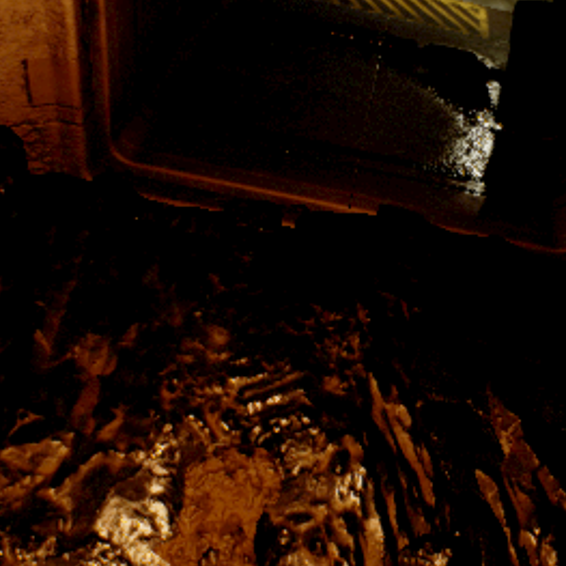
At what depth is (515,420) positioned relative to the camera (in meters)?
2.02

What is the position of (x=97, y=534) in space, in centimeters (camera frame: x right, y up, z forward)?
(-39, -55, 180)

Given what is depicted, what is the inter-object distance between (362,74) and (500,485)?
2321mm

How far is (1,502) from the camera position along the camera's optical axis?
1798 millimetres

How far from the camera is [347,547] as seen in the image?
1777 mm

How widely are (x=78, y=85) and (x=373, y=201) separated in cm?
116

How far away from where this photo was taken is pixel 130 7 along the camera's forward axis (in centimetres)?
253

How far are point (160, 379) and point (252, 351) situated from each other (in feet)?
0.90

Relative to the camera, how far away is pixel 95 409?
6.70 ft

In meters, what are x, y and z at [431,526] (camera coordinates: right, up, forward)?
(0.40, -0.61, 1.85)

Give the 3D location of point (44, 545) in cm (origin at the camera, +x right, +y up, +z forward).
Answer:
(-49, -55, 176)

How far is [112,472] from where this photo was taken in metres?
1.89

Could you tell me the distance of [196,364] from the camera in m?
2.15

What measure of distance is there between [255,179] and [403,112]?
3.21ft

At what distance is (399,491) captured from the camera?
188 centimetres

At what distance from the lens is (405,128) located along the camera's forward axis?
3230 millimetres

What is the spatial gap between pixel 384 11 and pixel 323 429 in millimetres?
3043

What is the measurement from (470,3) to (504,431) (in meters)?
3.49
